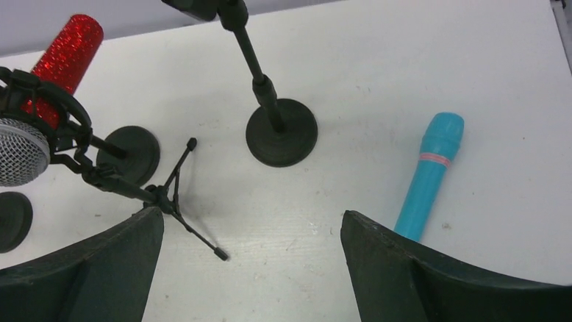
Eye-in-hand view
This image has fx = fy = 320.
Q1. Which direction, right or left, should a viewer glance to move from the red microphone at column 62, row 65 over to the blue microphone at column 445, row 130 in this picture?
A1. right

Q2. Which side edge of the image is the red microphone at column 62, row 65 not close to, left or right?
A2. right

